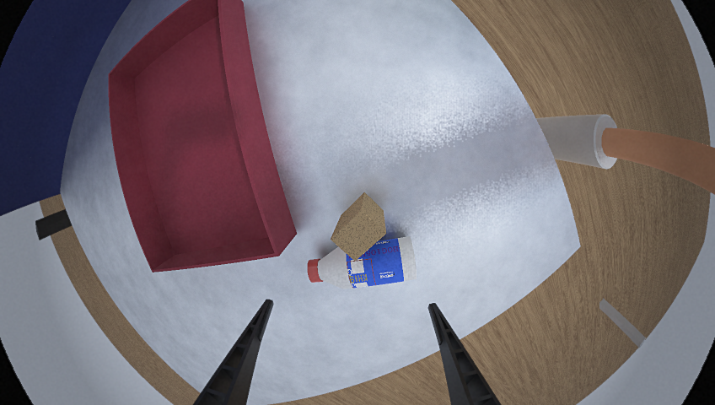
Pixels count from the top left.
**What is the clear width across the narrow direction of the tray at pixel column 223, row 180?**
roughly 253mm

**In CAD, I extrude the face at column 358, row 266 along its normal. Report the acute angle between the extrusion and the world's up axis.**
roughly 28°

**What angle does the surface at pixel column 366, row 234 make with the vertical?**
roughly 90°

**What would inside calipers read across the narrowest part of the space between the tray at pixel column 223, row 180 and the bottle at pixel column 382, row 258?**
roughly 33mm

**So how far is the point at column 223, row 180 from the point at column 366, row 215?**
roughly 214mm

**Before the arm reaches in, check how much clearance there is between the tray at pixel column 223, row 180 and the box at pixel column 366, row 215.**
roughly 65mm

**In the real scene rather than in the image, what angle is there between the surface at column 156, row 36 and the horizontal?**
roughly 90°

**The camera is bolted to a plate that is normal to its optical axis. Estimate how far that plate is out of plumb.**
roughly 75°

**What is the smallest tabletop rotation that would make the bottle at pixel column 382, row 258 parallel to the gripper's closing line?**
roughly 12°

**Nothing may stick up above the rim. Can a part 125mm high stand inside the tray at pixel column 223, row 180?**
no

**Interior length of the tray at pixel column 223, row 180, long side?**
roughly 344mm

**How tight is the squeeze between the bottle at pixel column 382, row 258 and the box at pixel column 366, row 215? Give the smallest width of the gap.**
roughly 6mm

